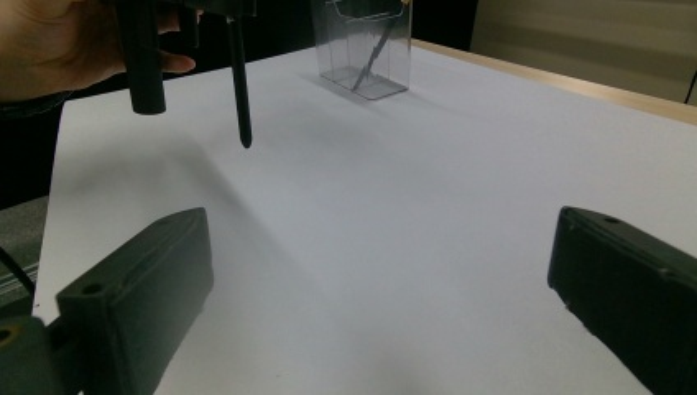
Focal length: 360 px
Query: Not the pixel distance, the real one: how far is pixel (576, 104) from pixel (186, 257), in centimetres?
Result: ~41.2 centimetres
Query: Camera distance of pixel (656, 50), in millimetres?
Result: About 1158 millimetres.
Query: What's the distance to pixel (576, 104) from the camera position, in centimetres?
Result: Roughly 36.6 centimetres.
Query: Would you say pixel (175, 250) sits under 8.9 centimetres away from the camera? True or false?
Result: true
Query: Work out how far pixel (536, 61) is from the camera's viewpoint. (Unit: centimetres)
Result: That's 148.6 centimetres.
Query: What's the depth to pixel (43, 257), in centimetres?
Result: 24.1 centimetres.
